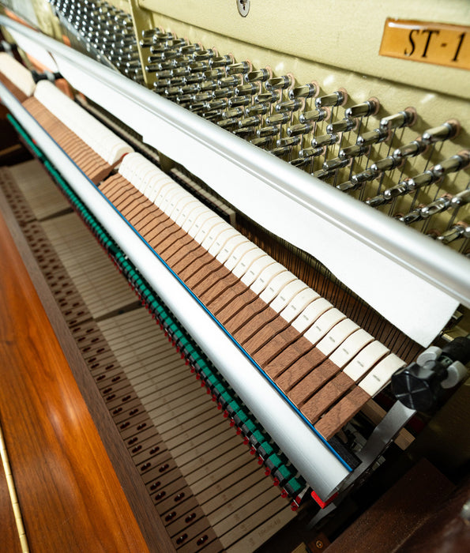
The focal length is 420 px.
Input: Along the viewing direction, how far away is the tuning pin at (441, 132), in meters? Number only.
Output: 0.23
